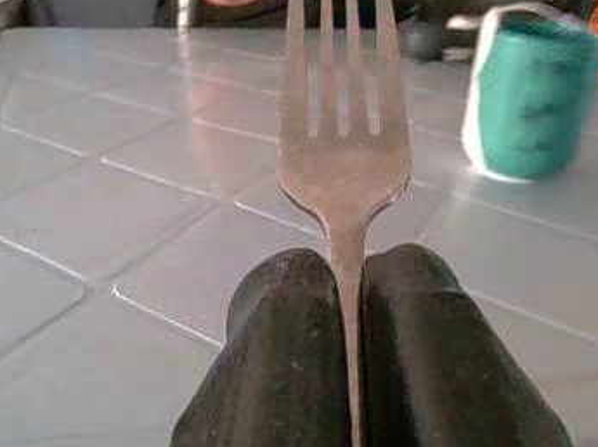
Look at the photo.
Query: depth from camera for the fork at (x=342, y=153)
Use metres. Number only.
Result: 0.122
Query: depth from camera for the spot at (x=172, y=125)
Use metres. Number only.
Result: 0.529
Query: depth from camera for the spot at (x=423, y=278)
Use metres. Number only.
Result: 0.083
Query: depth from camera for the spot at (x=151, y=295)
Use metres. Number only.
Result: 0.306
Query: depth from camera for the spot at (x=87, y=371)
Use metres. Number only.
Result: 0.255
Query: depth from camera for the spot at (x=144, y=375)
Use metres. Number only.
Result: 0.256
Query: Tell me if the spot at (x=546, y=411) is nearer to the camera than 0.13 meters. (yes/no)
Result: Yes
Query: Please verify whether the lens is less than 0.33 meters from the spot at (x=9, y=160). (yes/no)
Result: No
